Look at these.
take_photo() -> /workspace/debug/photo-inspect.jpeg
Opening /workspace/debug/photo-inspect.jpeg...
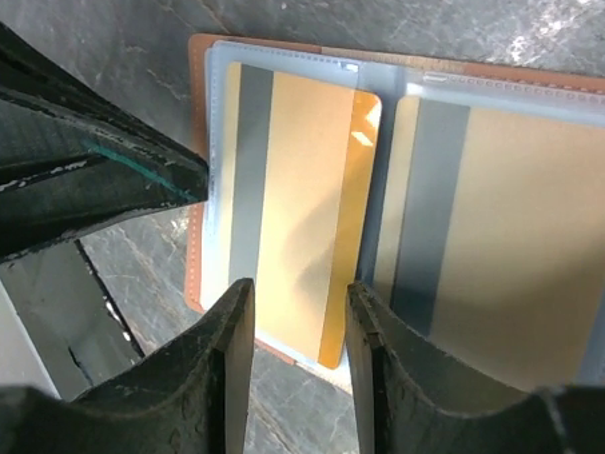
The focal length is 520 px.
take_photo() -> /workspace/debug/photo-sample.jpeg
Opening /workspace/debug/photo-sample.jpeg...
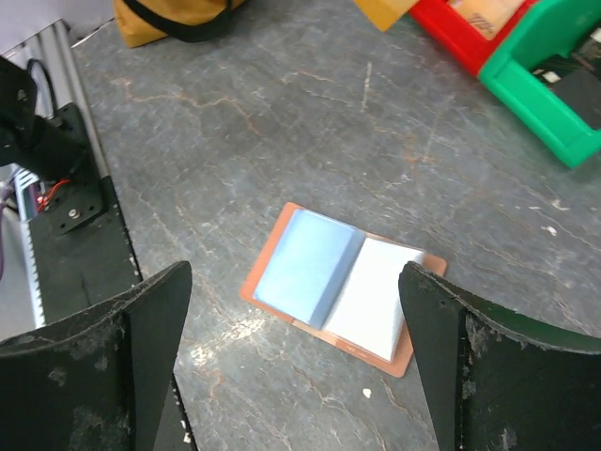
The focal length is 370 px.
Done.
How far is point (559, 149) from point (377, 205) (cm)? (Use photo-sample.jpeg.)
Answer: ~15.3 centimetres.
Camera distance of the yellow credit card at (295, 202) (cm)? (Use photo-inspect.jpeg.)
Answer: ~15.8 centimetres.
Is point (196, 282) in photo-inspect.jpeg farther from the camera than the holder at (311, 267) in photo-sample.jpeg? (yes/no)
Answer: No.
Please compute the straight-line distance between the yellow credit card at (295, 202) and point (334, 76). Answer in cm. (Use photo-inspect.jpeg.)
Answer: ~3.9 centimetres.
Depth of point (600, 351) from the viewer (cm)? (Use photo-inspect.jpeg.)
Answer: ~11.2 centimetres.
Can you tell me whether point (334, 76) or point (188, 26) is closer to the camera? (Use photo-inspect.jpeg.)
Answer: Point (334, 76).
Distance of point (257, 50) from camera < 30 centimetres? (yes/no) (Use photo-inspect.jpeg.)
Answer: Yes.
